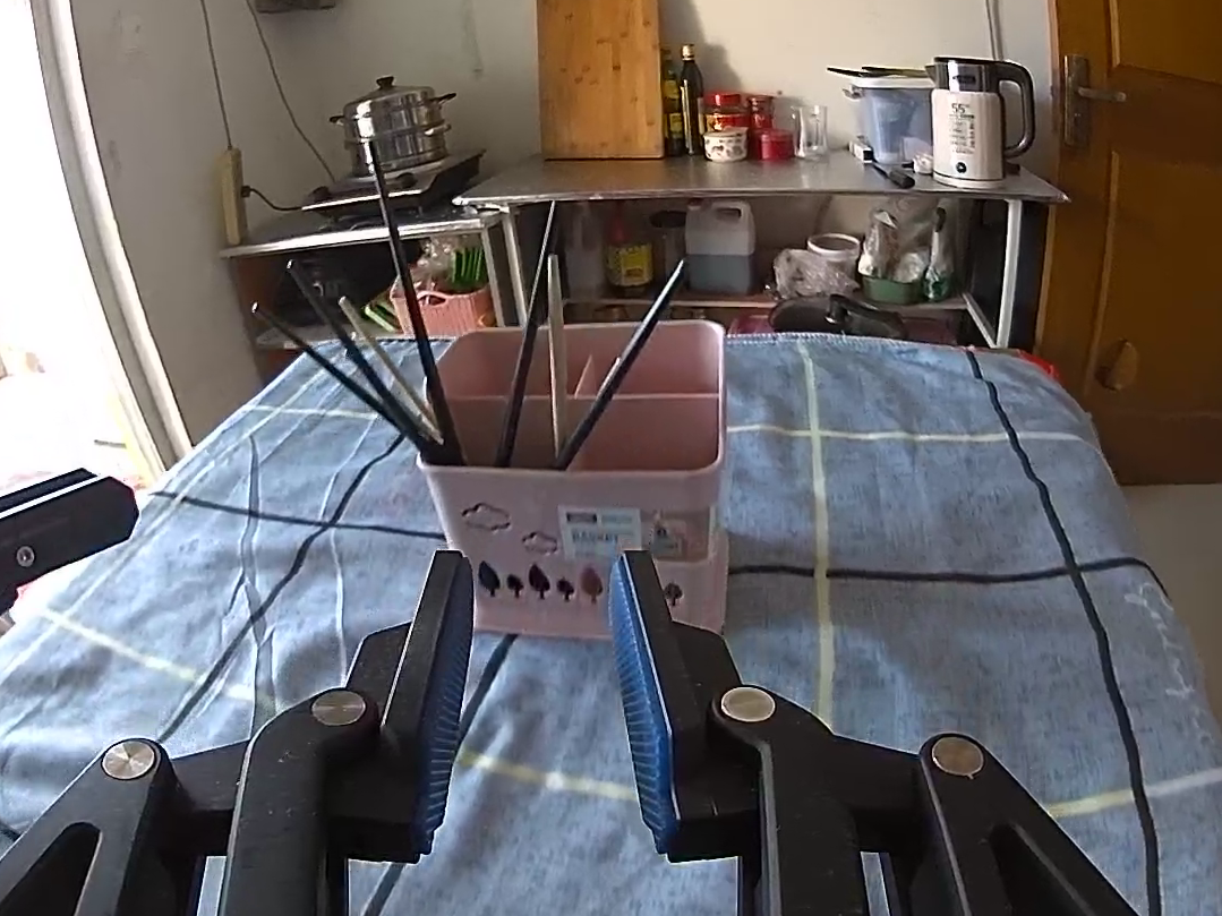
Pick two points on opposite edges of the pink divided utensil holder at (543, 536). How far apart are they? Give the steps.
Actual size ≈ 13.9 cm
Edge pixels: (428, 482), (722, 478)
Size in the image = √((722 − 428)² + (482 − 478)²) = 294 px
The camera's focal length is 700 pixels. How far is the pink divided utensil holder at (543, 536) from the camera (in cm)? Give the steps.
Distance = focal length × actual size ÷ size in the image = 700 × 13.9 ÷ 294 = 33.1 cm
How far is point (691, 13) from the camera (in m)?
1.441
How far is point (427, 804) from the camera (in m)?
0.071
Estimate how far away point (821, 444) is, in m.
0.478
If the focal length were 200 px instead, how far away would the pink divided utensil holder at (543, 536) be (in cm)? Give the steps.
Distance = focal length × actual size ÷ size in the image = 200 × 13.9 ÷ 294 = 9.5 cm
